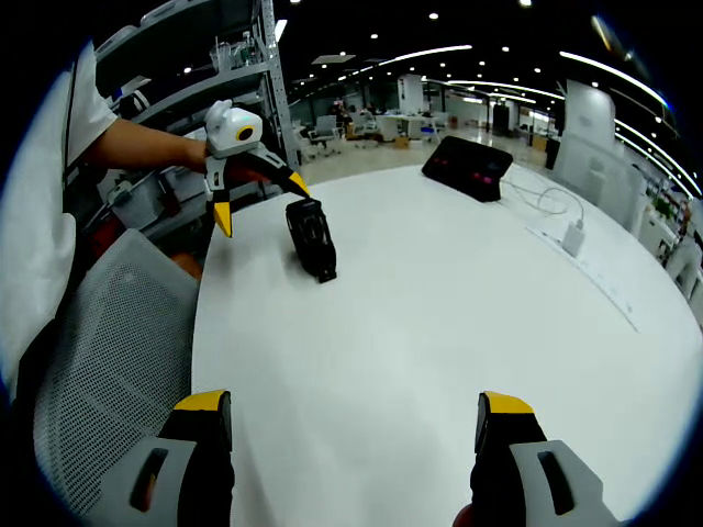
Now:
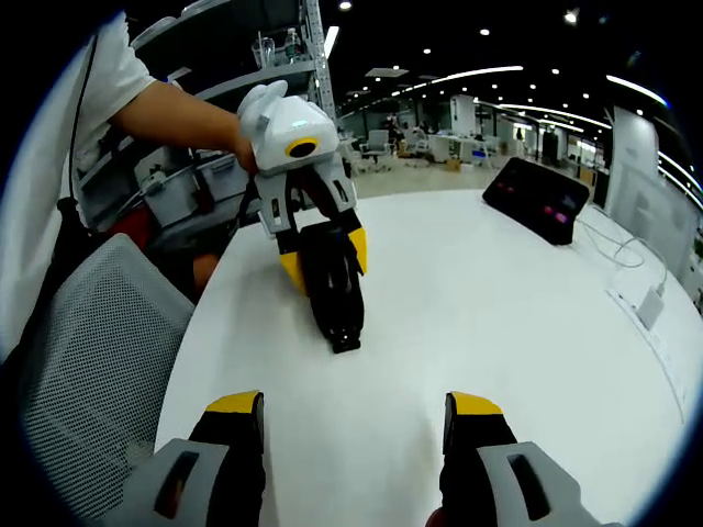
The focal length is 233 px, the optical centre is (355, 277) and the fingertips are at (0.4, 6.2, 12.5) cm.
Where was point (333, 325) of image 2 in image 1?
[318, 268]
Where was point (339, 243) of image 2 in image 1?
[314, 210]
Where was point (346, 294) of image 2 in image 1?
[324, 246]
